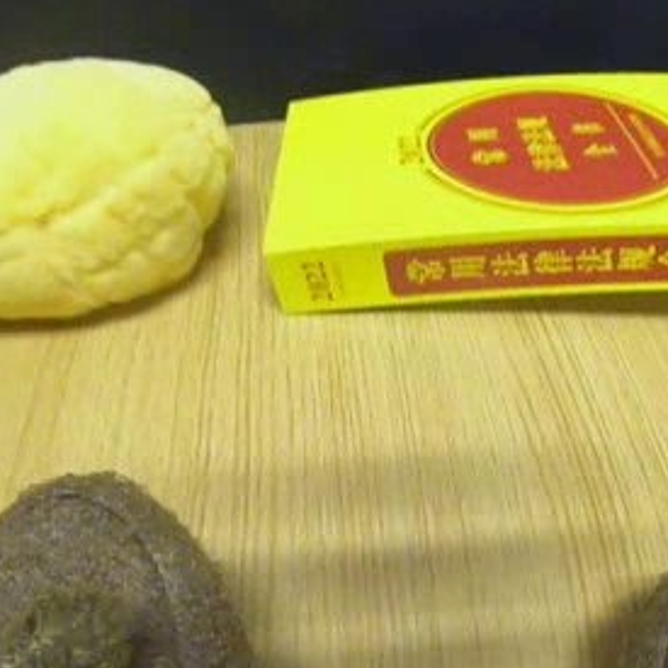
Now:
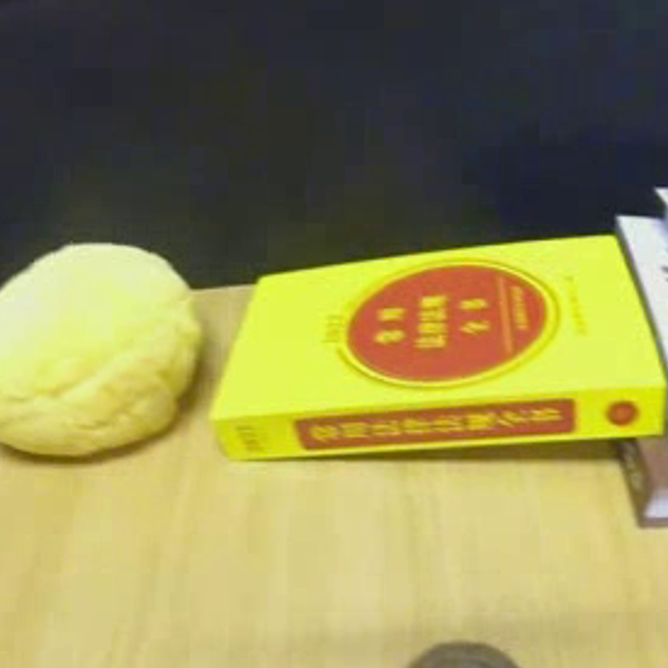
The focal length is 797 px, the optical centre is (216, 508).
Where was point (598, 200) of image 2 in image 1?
[663, 55]
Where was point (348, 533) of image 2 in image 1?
[476, 406]
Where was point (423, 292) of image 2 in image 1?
[516, 114]
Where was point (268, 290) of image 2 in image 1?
[304, 115]
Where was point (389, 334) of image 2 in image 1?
[489, 154]
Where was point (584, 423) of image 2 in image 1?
out of view
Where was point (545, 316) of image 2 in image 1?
out of view
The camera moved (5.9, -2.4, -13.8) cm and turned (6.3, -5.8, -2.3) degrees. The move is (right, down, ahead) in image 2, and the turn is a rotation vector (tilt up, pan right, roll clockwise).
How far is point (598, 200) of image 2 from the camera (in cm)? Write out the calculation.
In image 1: (663, 55)
Lens distortion: too large to triangulate
Depth by eye ~ 53.7 cm
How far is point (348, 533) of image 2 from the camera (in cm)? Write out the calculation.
In image 1: (476, 406)
Lens distortion: too large to triangulate
Depth by eye ~ 42.1 cm
